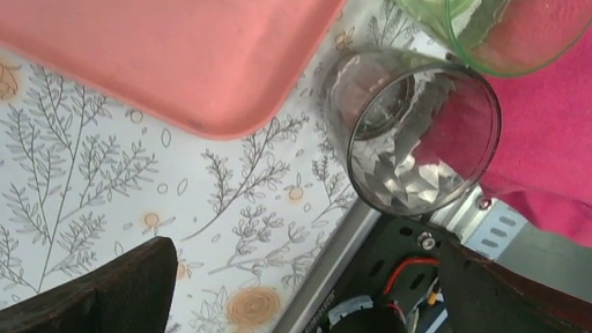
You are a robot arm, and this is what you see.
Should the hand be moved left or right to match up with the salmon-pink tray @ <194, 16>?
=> Left.
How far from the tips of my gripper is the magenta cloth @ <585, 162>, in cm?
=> 20.0 centimeters.
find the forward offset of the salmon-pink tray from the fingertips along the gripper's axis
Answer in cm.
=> 12.3 centimeters.
